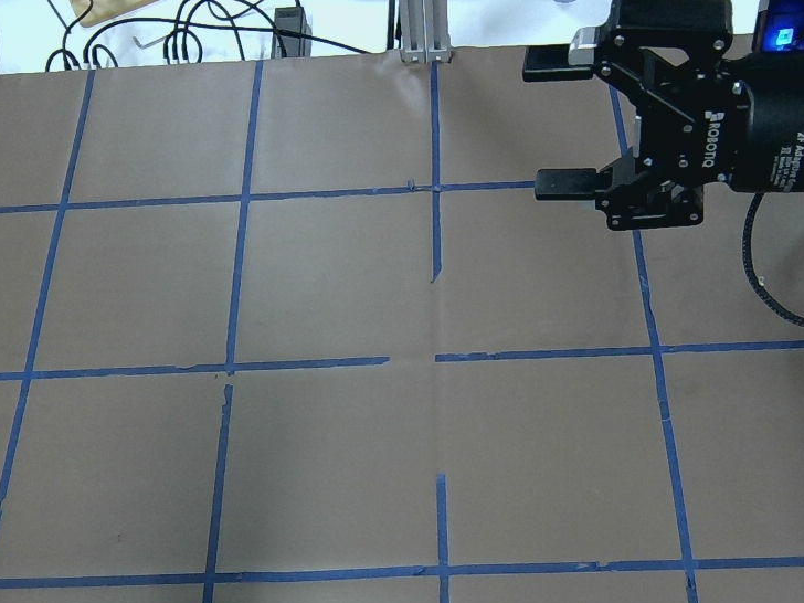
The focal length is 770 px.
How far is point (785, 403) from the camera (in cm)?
83.8
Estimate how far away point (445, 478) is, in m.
0.826
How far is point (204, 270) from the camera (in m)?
0.949
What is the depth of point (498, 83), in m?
1.047
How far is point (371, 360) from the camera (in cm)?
89.0
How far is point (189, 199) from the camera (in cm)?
99.6
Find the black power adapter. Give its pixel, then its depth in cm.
(292, 35), 118.1 cm
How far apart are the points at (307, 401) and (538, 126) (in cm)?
47.7
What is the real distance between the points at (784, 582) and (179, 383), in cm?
68.1
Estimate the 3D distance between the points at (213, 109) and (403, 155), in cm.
27.7
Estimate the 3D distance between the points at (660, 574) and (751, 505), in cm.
12.4
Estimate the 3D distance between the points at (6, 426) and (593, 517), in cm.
66.1
